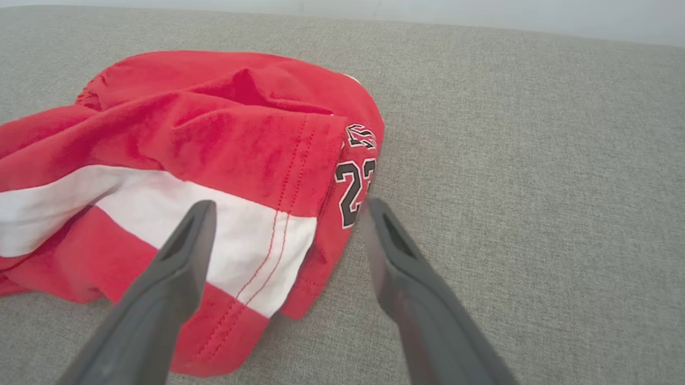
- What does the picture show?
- A red and white piece of clothing lies crumpled on a grey fabric surface, with two dark gripper fingers in front of it.
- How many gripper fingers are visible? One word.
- Two
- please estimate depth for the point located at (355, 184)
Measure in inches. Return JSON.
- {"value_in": 7.2}
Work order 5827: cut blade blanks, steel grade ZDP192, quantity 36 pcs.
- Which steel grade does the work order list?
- The work order lists steel grade ZDP192.
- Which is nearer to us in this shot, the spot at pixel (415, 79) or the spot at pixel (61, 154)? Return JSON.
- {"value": "spot at pixel (61, 154)"}
